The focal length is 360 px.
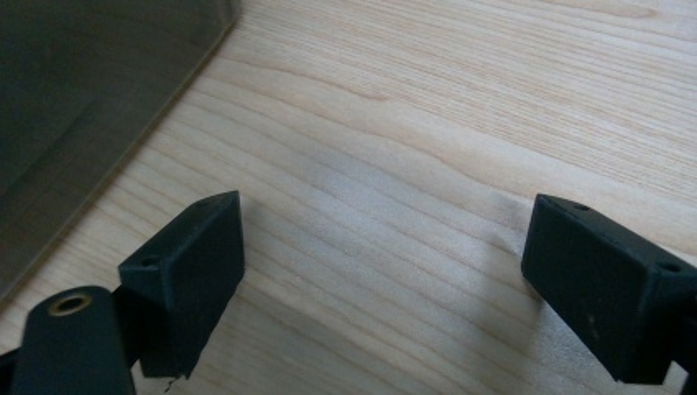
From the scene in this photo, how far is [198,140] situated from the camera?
0.400 ft

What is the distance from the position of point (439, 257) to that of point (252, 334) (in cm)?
5.5

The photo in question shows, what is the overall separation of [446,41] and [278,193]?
0.093 meters

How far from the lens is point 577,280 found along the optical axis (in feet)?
0.236

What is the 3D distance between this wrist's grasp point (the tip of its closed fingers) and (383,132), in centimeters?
3.1

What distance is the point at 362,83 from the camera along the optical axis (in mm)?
134

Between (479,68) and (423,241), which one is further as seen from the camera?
(479,68)

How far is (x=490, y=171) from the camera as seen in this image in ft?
0.380

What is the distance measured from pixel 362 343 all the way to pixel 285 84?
0.308ft

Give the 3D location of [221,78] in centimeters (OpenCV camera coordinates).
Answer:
(-4.8, -4.5, 13.6)

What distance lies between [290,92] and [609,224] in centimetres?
10.5

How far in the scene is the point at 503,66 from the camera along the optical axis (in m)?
0.138

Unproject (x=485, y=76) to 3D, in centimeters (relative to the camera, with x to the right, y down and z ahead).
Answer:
(5.2, -4.6, 13.5)

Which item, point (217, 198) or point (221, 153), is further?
point (221, 153)

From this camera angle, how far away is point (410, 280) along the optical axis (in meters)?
0.100

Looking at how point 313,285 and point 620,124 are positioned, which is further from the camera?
point 620,124

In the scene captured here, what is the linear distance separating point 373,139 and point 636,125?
9.3 centimetres

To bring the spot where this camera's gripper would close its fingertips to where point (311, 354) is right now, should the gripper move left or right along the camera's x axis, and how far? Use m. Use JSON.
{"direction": "left", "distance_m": 0.018}

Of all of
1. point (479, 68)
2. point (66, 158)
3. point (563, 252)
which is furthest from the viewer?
point (479, 68)

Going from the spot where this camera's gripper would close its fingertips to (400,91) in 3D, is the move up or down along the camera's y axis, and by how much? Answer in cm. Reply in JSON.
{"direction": "up", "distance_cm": 4.6}

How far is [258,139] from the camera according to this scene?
0.122 metres

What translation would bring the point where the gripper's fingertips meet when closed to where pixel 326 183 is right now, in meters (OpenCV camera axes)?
(-0.016, -0.011, 0.002)

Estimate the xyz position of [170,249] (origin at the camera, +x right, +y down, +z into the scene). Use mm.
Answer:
(-32, 9, 63)

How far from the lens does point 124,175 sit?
0.116 metres

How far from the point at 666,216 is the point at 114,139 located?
0.180 m

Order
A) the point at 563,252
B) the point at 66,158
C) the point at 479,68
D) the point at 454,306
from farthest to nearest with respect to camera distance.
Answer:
the point at 479,68, the point at 66,158, the point at 454,306, the point at 563,252

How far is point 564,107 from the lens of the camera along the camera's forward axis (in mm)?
128
